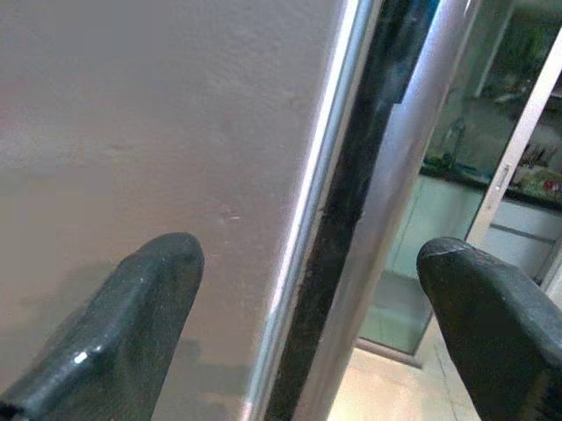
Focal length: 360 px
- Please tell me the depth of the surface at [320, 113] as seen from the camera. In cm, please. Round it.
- Close to 11 cm.
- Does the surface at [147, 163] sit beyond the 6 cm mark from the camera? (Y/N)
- Y.
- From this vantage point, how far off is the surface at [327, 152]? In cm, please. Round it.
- It's 12 cm away.
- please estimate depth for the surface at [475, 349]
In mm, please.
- The surface at [475, 349] sits about 76 mm away.
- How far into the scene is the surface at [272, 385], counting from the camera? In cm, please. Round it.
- Its depth is about 15 cm.
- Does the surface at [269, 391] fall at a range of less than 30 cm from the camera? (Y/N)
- Y.
